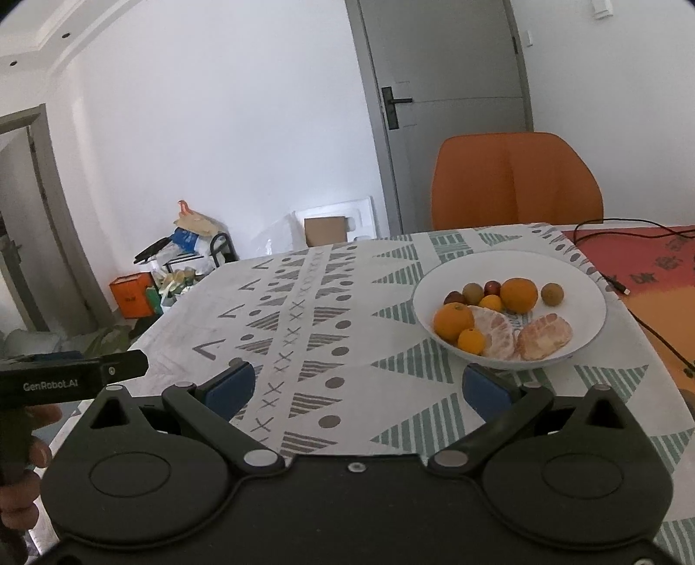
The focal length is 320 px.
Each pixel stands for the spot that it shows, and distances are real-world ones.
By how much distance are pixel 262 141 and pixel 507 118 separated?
4.550 feet

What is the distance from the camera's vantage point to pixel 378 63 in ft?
4.605

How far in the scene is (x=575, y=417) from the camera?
62 millimetres

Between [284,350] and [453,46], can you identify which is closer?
[284,350]

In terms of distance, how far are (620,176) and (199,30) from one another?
2.300 m

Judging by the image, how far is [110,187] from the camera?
1.884 metres

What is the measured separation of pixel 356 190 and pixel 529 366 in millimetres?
1663

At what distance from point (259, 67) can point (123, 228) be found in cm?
161.7

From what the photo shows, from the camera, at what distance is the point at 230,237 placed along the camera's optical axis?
1.997 m

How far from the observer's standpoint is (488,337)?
0.286 metres

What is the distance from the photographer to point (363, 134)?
161.7cm

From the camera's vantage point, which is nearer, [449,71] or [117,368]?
[117,368]

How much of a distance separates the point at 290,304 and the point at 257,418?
19.0 cm

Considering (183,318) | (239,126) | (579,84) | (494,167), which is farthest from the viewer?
(239,126)

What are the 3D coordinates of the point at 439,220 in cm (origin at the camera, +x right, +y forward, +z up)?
(19.4, 73.8, 15.7)

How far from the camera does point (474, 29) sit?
1.233 m

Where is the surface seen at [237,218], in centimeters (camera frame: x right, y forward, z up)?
(-75.5, 193.3, 43.4)

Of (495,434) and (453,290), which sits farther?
(453,290)

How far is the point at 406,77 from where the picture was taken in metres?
1.428

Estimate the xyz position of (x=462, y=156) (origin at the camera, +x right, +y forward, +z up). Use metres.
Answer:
(0.268, 0.748, 0.332)

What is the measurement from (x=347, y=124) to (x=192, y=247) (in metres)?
1.157

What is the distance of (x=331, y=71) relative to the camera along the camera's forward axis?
145.8 cm

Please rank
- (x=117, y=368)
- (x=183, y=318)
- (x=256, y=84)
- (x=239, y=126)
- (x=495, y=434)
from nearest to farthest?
(x=495, y=434) < (x=117, y=368) < (x=183, y=318) < (x=256, y=84) < (x=239, y=126)
